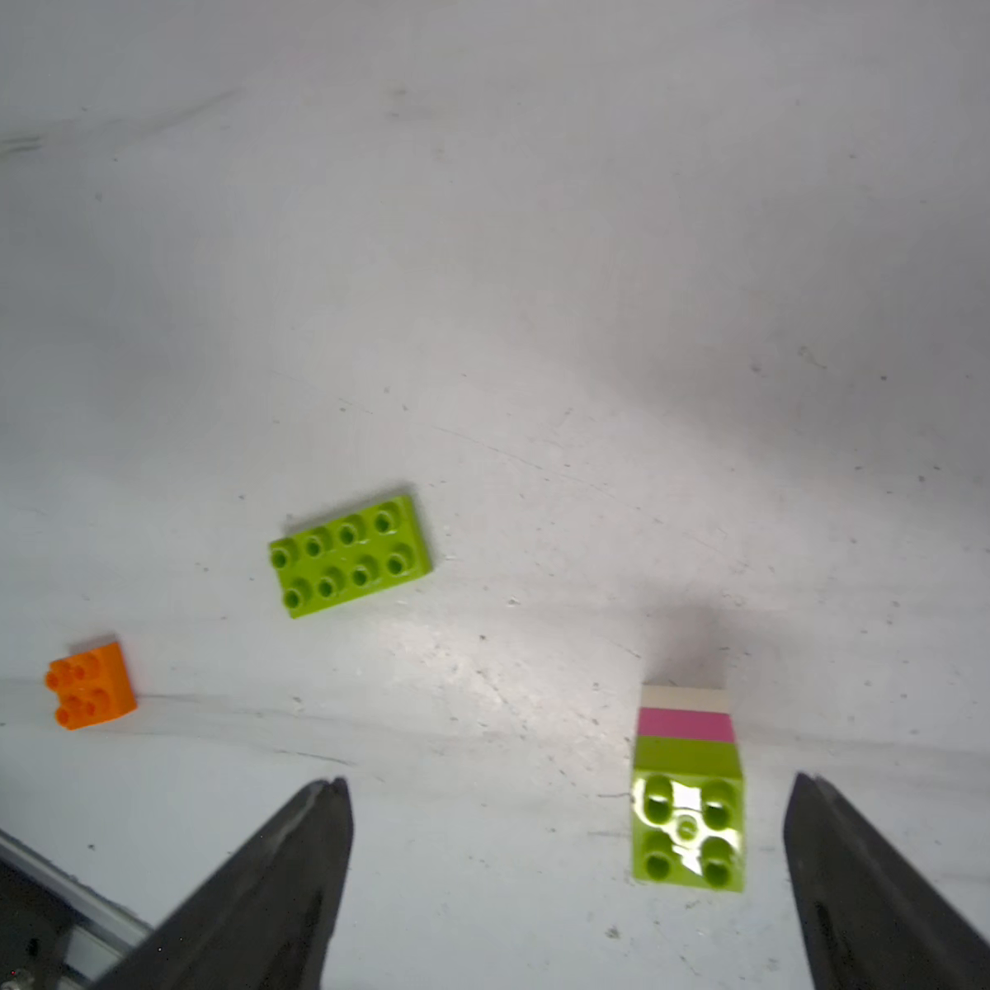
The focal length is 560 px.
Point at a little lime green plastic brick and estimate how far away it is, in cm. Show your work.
Position in the image: (361, 554)
Edges: (336, 520), (362, 596)
Size in pixels = √((362 − 336)² + (596 − 520)²) = 80 px
True size ≈ 3.0 cm
Depth = focal length × true size ÷ size in pixels = 560 × 3.0 ÷ 80 = 21.0 cm
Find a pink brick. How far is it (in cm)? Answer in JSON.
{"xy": [669, 723], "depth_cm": 18.1}
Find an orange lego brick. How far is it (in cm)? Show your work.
Position in the image: (87, 678)
Edges: (79, 654), (99, 723)
Size in pixels = √((99 − 79)² + (723 − 654)²) = 72 px
True size ≈ 3.0 cm
Depth = focal length × true size ÷ size in pixels = 560 × 3.0 ÷ 72 = 23.3 cm
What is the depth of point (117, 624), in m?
0.26
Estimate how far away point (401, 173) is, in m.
0.22
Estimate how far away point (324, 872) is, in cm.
8.6
